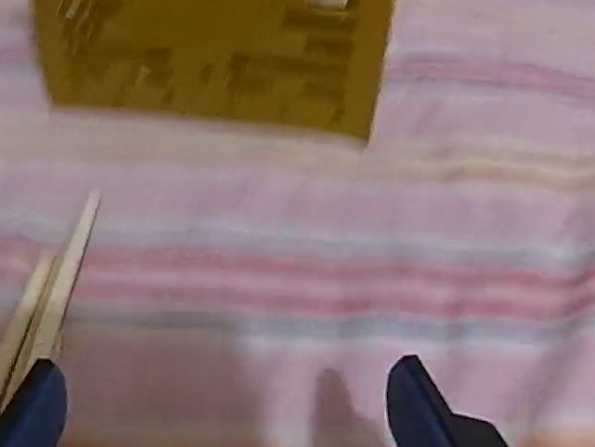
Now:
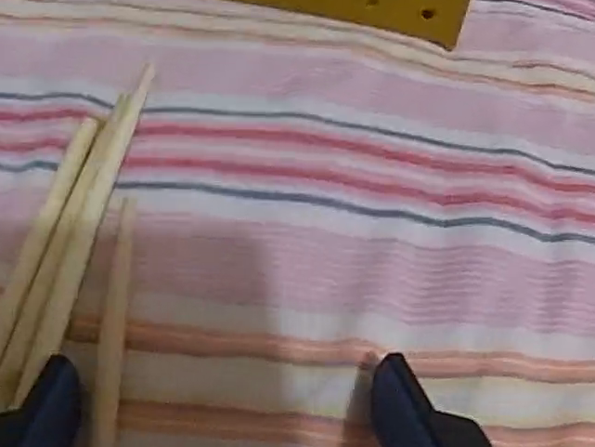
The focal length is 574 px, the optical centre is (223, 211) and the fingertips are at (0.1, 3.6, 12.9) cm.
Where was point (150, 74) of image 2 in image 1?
[93, 203]
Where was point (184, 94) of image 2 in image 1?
[111, 221]
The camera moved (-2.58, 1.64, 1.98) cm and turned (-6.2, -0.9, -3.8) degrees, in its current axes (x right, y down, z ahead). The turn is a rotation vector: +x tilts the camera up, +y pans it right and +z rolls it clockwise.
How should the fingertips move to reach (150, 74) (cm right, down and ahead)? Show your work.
Same point in image 1: (93, 203)
Lens distortion: small
With the camera's turn undone = (93, 203) rotated by (6.2, 0.9, 3.8) degrees = (104, 132)
Shift in y = 132 - 74 = 58 px
Pixels from centre = 132 - 211 = -79 px
Depth = (focal length × move down - pixels from centre × move ahead) / shift = (574 × 1.64 - (-79) × 1.98) / 58 = (941.36 - (-156.42)) / 58 = 1097.78 / 58 = 18.9 cm
Right of the camera = (x - centre x) × depth / focal length = (150 - 223) × 18.9 / 574 = -2.4 cm
Down from the camera = (y - centre y) × depth / focal length = (74 - 211) × 18.9 / 574 = -4.5 cm
From the fingertips = (right, down, depth) - fingertips = (-2.4, -4.5, 18.9) - (0.1, 3.6, 12.9) = (-2.5, -8.1, 6.0) cm
Is that point where the fingertips would close? no
